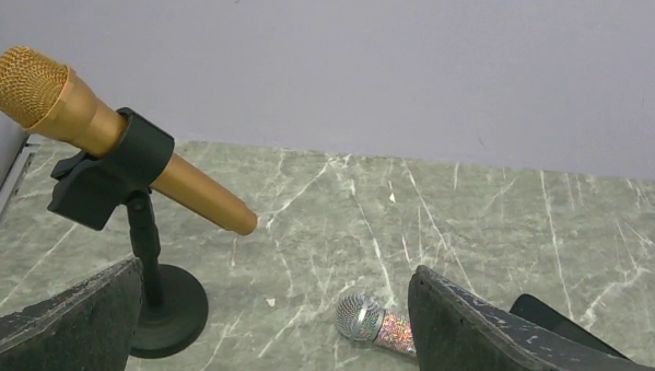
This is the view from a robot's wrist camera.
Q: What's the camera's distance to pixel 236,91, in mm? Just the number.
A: 658
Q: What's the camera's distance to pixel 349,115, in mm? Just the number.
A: 705
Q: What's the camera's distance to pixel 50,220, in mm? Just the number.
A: 553
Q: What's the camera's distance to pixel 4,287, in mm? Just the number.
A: 480
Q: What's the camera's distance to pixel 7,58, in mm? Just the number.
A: 265
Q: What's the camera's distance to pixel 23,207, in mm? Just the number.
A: 560
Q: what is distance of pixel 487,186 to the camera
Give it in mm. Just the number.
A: 753
